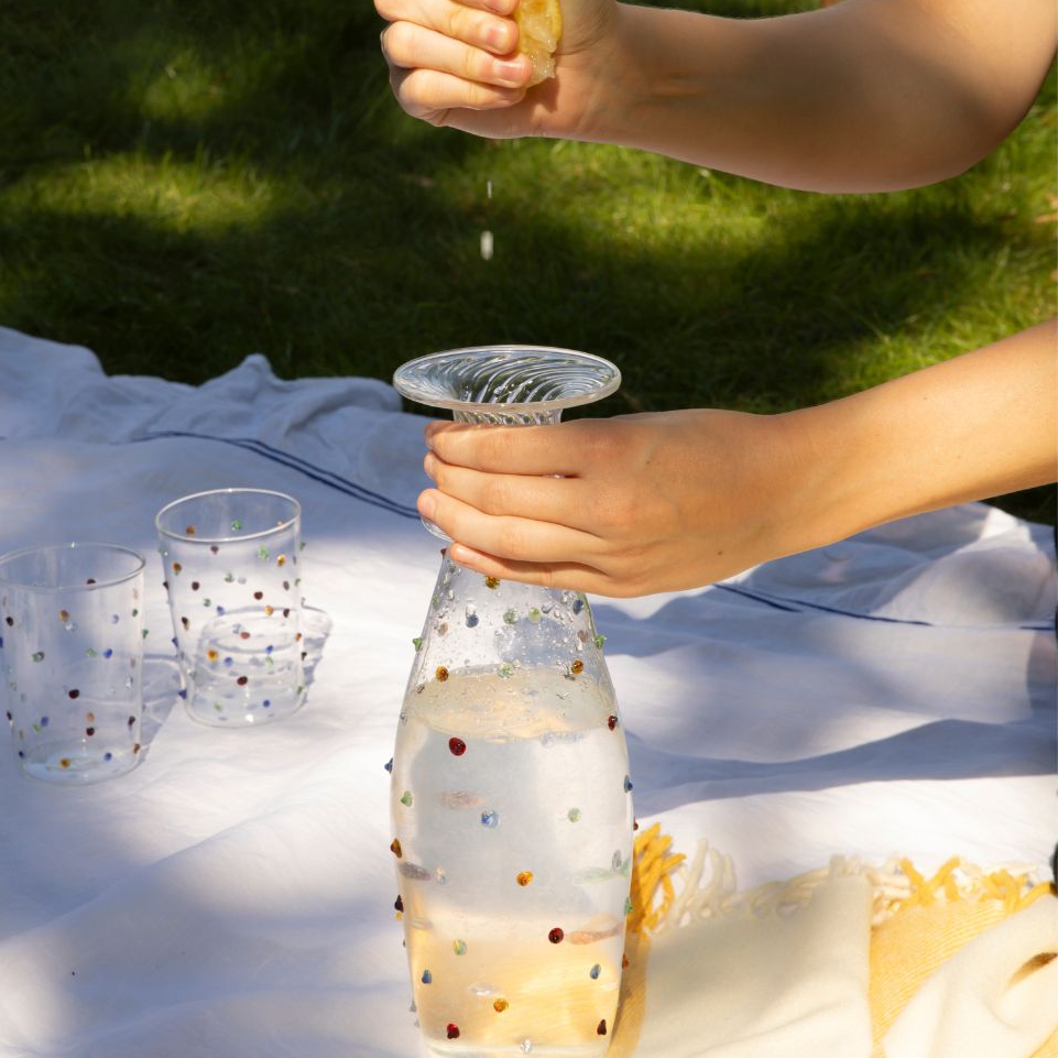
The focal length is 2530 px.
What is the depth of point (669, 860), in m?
1.096
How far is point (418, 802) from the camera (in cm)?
96.3
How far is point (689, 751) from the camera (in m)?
1.270
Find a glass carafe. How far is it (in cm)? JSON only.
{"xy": [509, 781], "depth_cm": 94.9}
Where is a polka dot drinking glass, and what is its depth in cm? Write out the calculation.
Pixel: (74, 657)
Opposite edges: (66, 544), (78, 784)
Size in the image = √((78 − 66)² + (784 − 544)²) = 240 px
Real size ≈ 11.4 cm
Distance = focal length × real size ÷ size in the image = 2530 × 11.4 ÷ 240 = 120.2 cm
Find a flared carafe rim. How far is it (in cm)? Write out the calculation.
Pixel: (508, 380)
Opposite edges: (393, 380), (620, 377)
Size in the image = √((620 − 393)² + (380 − 377)²) = 227 px
Real size ≈ 8.5 cm
Distance = focal length × real size ÷ size in the image = 2530 × 8.5 ÷ 227 = 94.7 cm
